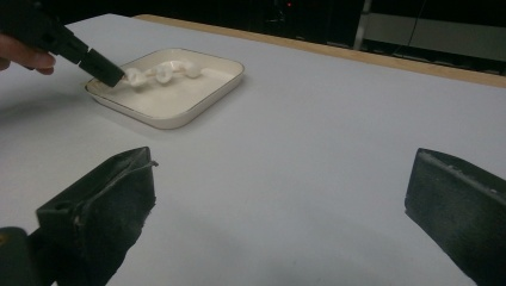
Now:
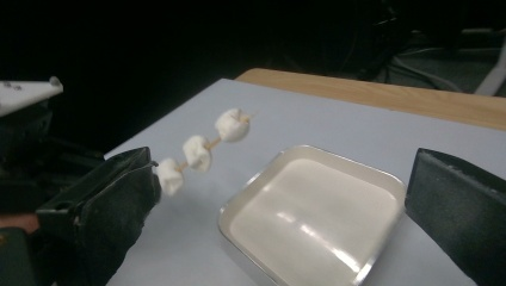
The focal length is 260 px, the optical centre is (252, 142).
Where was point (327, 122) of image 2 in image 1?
[201, 44]
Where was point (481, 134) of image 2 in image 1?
[301, 53]
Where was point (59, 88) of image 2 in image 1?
out of view
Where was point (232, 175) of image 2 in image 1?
hidden
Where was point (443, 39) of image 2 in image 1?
hidden
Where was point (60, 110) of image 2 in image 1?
out of view
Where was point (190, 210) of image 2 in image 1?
[56, 90]
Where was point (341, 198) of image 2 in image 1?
[199, 79]
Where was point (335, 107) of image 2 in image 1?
[210, 37]
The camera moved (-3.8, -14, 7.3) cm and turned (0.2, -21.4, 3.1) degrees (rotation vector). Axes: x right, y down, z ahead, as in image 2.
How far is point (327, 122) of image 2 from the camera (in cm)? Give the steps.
Match in image 1: (201, 44)
Lens distortion: small
With the camera's turn undone = (201, 44) rotated by (-0.2, 21.4, -3.1) degrees = (294, 46)
Parallax in y = 46 - 122 = -76 px
Pixels from centre = 46 - 142 = -96 px
Depth = (focal length * move down - pixels from centre * move ahead) / parallax = (260 * (-14) - (-96) * 7.3) / (-76) = (-3640 - (-700.8)) / (-76) = -2939.2 / (-76) = 38.7 cm
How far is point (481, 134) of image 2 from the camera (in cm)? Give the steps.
Match in image 1: (301, 53)
Lens distortion: small
With the camera's turn undone = (301, 53) rotated by (-0.2, 21.4, -3.1) degrees = (409, 34)
Parallax in y = 34 - 134 = -100 px
Pixels from centre = 34 - 142 = -108 px
Depth = (focal length * move down - pixels from centre * move ahead) / parallax = (260 * (-14) - (-108) * 7.3) / (-100) = (-3640 - (-788.4)) / (-100) = -2851.6 / (-100) = 28.5 cm
